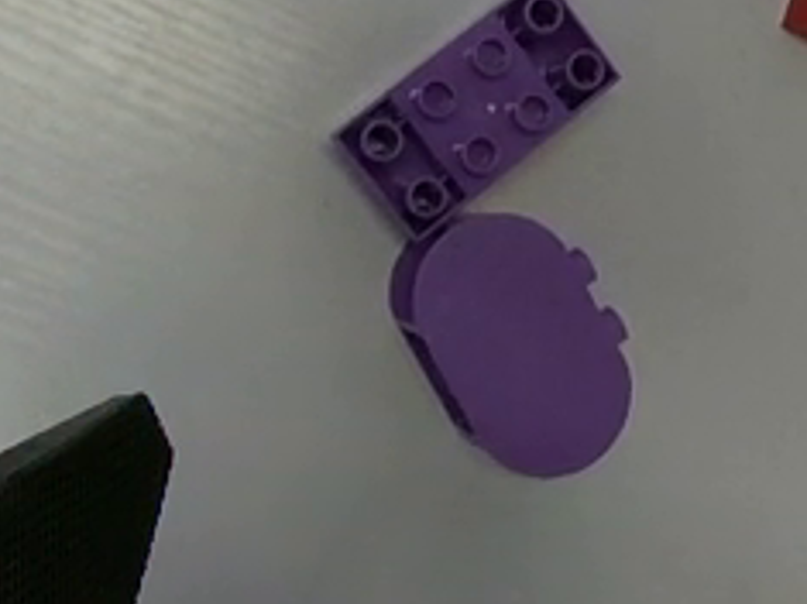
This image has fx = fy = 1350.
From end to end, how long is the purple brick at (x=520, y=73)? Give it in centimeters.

6.2 centimeters

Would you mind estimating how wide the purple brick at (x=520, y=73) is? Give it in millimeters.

29 millimeters

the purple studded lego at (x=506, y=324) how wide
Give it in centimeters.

4.2 centimeters

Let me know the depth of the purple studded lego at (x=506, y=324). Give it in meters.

0.299 meters

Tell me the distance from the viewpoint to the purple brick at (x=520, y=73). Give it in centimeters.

30.8 centimeters

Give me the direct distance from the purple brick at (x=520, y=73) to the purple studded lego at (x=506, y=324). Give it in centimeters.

5.8 centimeters

